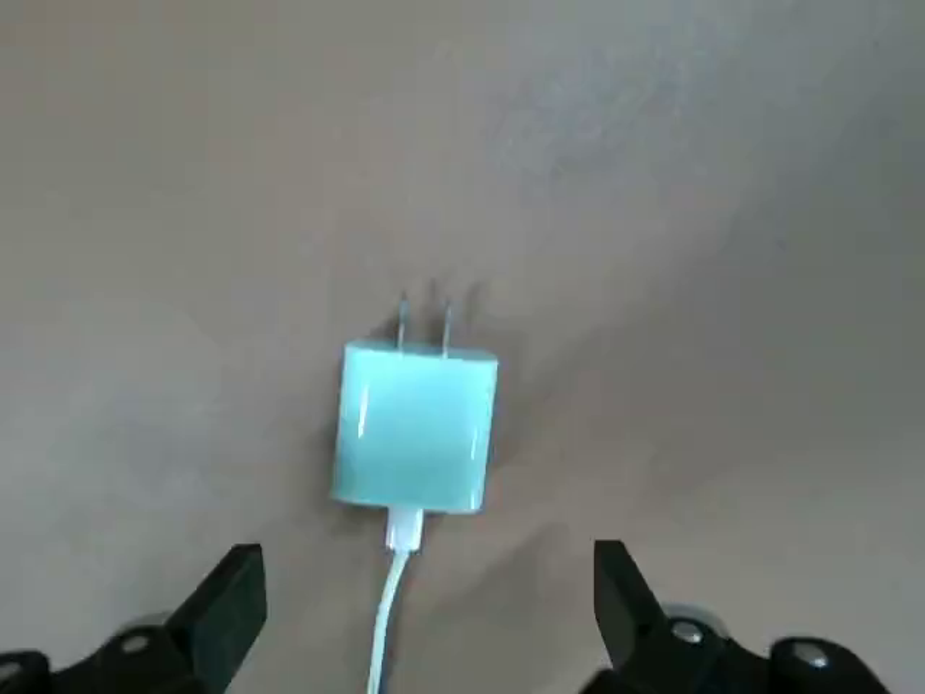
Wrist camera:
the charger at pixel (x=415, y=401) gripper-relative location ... left: 0.2in, then up: 1.6in, then back: 0.0in
